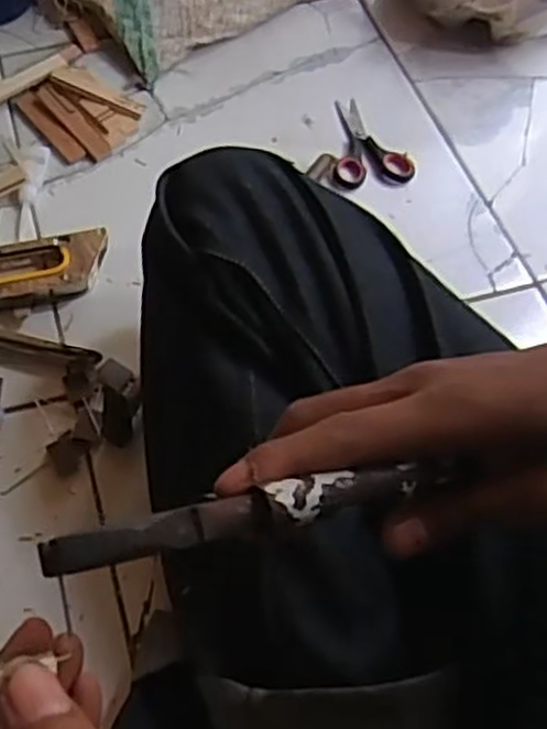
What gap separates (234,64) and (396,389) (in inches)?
22.70

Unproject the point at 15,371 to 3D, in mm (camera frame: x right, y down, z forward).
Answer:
(-202, 5, 627)

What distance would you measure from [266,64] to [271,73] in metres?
0.012

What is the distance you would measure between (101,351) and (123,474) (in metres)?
0.101

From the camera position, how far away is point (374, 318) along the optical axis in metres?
0.499

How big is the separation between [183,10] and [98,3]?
88 mm

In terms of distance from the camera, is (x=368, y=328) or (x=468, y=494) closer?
(x=468, y=494)

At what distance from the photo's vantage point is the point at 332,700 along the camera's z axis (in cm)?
44.7

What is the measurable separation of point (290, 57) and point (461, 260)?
11.10 inches

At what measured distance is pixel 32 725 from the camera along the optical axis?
205mm

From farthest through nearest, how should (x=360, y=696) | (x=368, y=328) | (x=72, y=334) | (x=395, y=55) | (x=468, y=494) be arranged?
1. (x=395, y=55)
2. (x=72, y=334)
3. (x=368, y=328)
4. (x=360, y=696)
5. (x=468, y=494)

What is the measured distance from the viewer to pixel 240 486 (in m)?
0.282

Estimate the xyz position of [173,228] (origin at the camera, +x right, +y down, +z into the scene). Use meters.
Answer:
(-0.063, -0.085, 0.502)

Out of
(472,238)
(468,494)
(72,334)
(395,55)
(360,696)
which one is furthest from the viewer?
(395,55)

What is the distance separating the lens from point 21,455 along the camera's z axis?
602 mm

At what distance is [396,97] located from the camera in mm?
814

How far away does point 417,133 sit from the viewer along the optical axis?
2.599 feet

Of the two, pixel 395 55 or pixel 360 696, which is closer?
pixel 360 696

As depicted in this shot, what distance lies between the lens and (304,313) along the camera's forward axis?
1.608 ft

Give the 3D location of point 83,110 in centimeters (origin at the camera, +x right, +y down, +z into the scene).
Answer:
(-18.3, -24.4, 75.2)

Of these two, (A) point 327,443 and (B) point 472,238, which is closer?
(A) point 327,443

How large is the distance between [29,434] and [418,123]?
470mm

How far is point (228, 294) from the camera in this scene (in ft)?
1.589
